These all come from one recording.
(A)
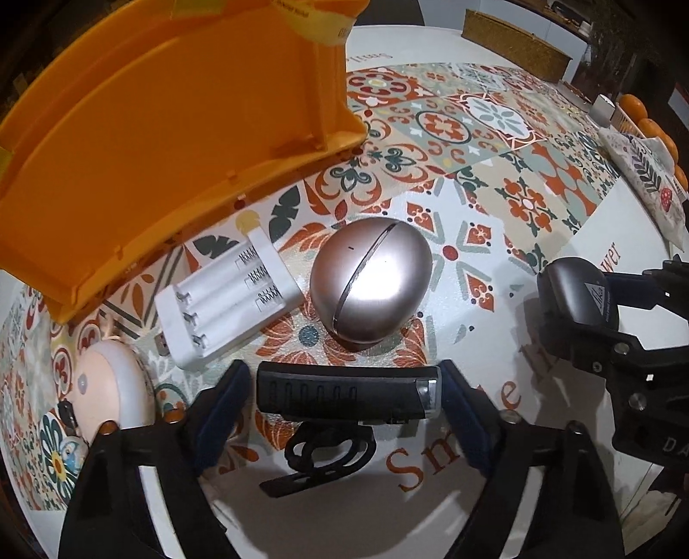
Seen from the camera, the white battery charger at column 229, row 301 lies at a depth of 12.9 centimetres.
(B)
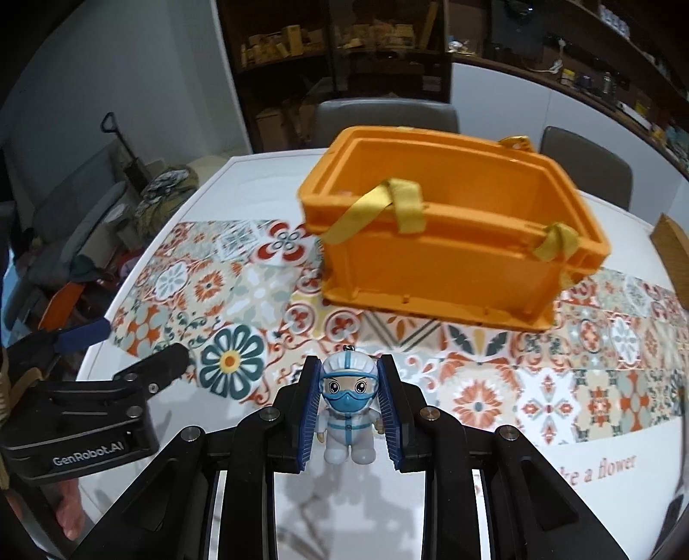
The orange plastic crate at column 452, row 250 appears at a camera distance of 20.9 centimetres.
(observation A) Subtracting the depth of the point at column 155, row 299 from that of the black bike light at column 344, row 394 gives -2.8 centimetres.
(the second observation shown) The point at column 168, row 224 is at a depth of 46.8 centimetres.
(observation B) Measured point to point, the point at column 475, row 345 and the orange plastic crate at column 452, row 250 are 12.3 centimetres apart.
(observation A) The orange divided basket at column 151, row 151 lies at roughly 9.6 centimetres from the camera.
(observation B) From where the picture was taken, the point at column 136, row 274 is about 39.2 centimetres away.
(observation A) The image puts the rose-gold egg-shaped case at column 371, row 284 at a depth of 10.8 centimetres.
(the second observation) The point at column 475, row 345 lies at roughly 26.9 centimetres from the camera.
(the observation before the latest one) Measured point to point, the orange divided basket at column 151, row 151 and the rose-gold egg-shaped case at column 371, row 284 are 13.1 centimetres apart.
